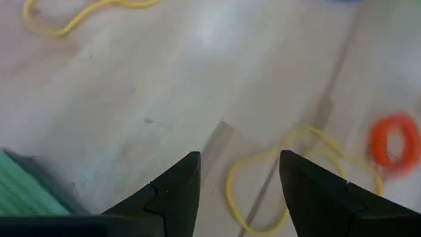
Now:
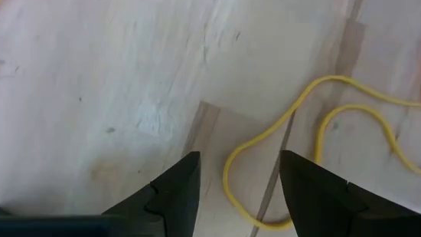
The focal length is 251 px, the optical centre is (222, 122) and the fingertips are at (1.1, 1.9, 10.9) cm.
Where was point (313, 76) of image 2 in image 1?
[299, 123]
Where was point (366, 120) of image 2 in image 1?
[330, 166]
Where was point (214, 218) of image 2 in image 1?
[210, 221]
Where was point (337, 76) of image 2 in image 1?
[315, 129]
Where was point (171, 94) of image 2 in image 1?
[201, 109]
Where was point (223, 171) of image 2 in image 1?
[227, 178]
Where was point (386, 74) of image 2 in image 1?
[344, 137]
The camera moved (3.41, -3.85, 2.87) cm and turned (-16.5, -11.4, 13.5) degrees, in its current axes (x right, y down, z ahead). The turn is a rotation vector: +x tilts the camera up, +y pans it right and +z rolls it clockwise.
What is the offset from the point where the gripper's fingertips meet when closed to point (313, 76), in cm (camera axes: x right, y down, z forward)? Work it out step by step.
In image 1: (299, 123)
Lens distortion: small
With the camera's turn undone = (299, 123) rotated by (16.5, 11.4, -13.5) degrees = (353, 18)
Disparity in y = 18 − 76 = -58 px
Pixels from centre = 18 − 122 = -104 px
Depth = (focal length × move down − pixels from centre × move ahead) ÷ disparity = (251 × (-3.85) − (-104) × 2.87) ÷ (-58) = (-966.35 − (-298.48)) ÷ (-58) = -667.87 ÷ (-58) = 11.5 cm
Right of the camera = (x − centre x) × depth ÷ focal length = (313 − 222) × 11.5 ÷ 251 = 4.2 cm
Down from the camera = (y − centre y) × depth ÷ focal length = (76 − 122) × 11.5 ÷ 251 = -2.1 cm
Offset = (right, down, depth) − fingertips = (4.2, -2.1, 11.5) − (1.1, 1.9, 10.9) = (3.1, -4.0, 0.6) cm
Is that point where the fingertips would close? no
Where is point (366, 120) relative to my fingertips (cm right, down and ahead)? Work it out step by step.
In image 1: (330, 166)
Lens distortion: small
With the camera's turn undone = (330, 166) rotated by (16.5, 11.4, -13.5) degrees = (396, 58)
Disparity in y = 58 − 120 = -62 px
Pixels from centre = 58 − 122 = -64 px
Depth = (focal length × move down − pixels from centre × move ahead) ÷ disparity = (251 × (-3.85) − (-64) × 2.87) ÷ (-62) = (-966.35 − (-183.68)) ÷ (-62) = -782.67 ÷ (-62) = 12.6 cm
Right of the camera = (x − centre x) × depth ÷ focal length = (366 − 222) × 12.6 ÷ 251 = 7.2 cm
Down from the camera = (y − centre y) × depth ÷ focal length = (120 − 122) × 12.6 ÷ 251 = -0.1 cm
Offset = (right, down, depth) − fingertips = (7.2, -0.1, 12.6) − (1.1, 1.9, 10.9) = (6.1, -2.0, 1.7) cm
Is that point where the fingertips would close? no
